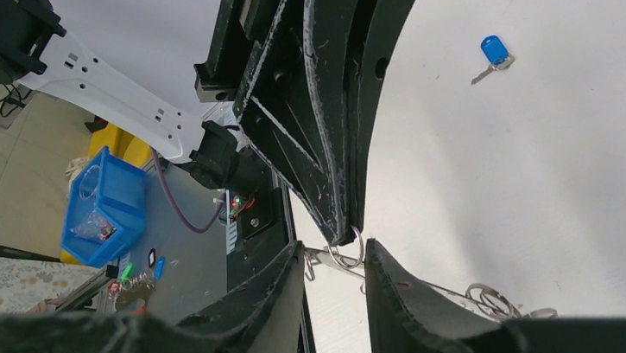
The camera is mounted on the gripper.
- distance camera to the blue key near (493, 48): 44.6 cm
- the blue key near (493, 48) left or right of hand: right
